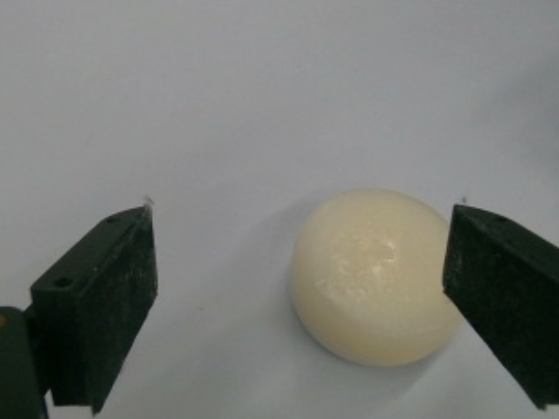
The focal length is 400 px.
Operator: Tell me how far it is between the spot at 151,327 and the spot at 273,17. Give it in cm. Leave out the unit.
Robot: 23.6
Operator: closer to camera: the spot at 271,49 or the spot at 151,327?
Robot: spot at 151,327
Operator: Tell me which of the spot at 534,216 and the spot at 445,358 is more distant from the lens.
Robot: spot at 534,216
Operator: Depth ordering question: the spot at 42,294 in front of the spot at 400,274 relative to the camera? (yes/no)
Robot: yes
Operator: Give me the depth of the spot at 273,17. Give it in cm. Leave out the unit.
Robot: 28.8
